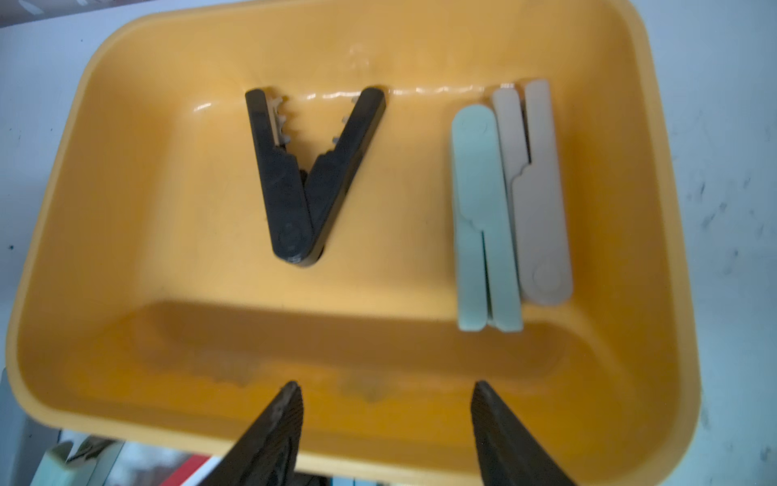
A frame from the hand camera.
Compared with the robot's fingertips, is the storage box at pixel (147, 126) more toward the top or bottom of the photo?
Top.
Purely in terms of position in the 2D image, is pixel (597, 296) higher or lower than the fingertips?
Higher.
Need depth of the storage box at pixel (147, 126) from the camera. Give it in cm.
About 22.3 centimeters.
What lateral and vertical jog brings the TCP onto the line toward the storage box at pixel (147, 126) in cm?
19.8 centimeters to the left, then 6.6 centimeters up.
